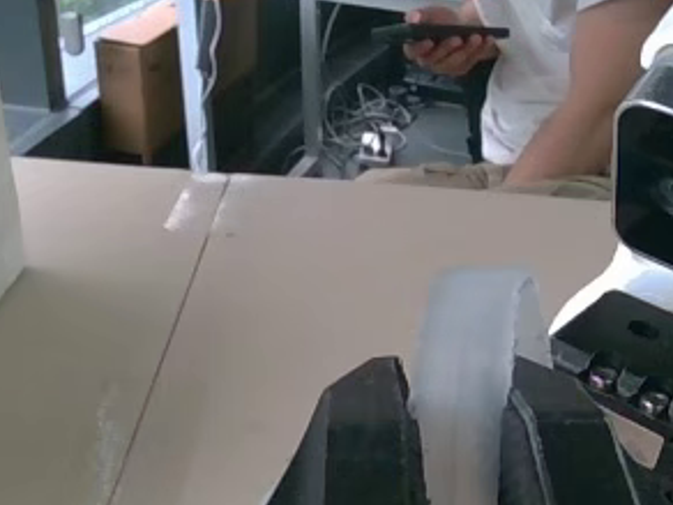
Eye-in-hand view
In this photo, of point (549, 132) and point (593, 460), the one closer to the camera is point (593, 460).
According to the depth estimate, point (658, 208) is 15.9 centimetres from the camera.
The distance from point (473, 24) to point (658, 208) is 94.2 centimetres.
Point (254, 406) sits 46.3 centimetres from the camera.
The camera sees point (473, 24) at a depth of 106.2 centimetres.
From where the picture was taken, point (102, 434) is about 44.0 centimetres away.
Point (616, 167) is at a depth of 15.9 centimetres.
